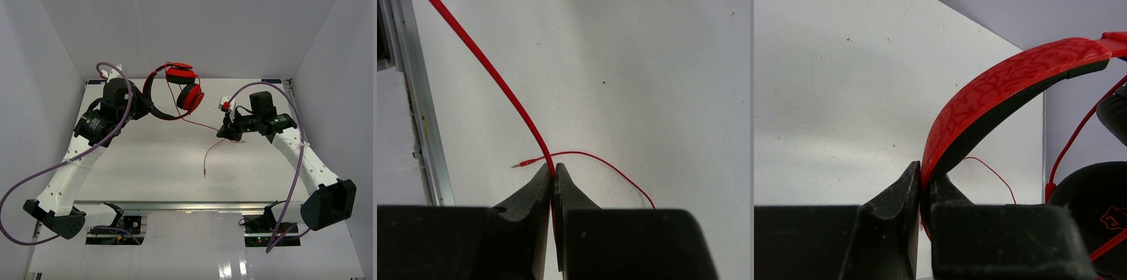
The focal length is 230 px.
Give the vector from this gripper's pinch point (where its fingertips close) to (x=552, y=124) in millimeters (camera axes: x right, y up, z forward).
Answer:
(-11, 47, 219)

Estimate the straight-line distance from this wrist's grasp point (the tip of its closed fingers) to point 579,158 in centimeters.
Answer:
21.1

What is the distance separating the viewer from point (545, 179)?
0.112 metres

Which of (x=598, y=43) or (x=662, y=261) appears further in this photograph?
(x=598, y=43)

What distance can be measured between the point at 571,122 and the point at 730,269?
1.023ft

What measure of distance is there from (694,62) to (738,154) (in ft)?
0.529

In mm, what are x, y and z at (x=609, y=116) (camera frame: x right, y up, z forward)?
(73, 42, 365)

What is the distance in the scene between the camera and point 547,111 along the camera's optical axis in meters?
0.373

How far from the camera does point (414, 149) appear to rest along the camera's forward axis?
0.377 metres

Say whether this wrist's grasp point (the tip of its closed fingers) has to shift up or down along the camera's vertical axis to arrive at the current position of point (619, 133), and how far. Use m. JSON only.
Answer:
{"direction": "up", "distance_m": 0.033}

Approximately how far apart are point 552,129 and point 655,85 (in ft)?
0.592

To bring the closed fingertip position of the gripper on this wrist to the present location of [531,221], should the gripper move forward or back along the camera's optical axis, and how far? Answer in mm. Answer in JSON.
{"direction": "back", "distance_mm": 83}

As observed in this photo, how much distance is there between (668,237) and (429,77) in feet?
1.512

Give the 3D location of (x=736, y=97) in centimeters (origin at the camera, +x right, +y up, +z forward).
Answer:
(27.2, 7.2, 35.6)

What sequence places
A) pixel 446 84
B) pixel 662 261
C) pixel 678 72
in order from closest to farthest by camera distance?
pixel 662 261 → pixel 678 72 → pixel 446 84

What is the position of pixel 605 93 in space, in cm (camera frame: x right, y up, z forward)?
(6.7, 8.1, 37.1)

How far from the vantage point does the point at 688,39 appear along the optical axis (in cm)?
37.5

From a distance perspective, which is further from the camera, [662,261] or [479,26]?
[479,26]

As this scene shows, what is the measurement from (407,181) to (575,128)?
0.287 m

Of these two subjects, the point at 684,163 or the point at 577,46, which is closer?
the point at 684,163

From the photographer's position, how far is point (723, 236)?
32.8 cm

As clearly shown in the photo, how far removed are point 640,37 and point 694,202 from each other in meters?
0.278

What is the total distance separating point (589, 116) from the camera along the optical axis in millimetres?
367

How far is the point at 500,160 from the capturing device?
36.6cm

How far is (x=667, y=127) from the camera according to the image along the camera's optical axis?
1.169 feet

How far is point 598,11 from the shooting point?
394mm

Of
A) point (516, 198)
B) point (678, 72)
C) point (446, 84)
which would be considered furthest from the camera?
point (446, 84)
